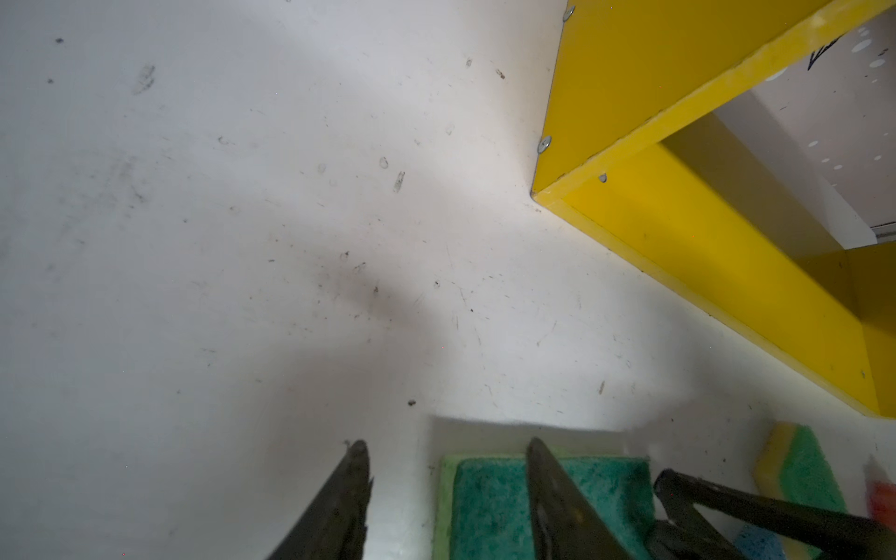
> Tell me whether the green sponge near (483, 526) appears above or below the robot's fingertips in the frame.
below
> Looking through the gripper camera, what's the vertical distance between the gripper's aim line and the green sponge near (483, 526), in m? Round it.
0.05 meters down
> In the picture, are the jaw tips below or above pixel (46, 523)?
above
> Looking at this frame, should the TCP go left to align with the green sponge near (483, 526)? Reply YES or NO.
NO
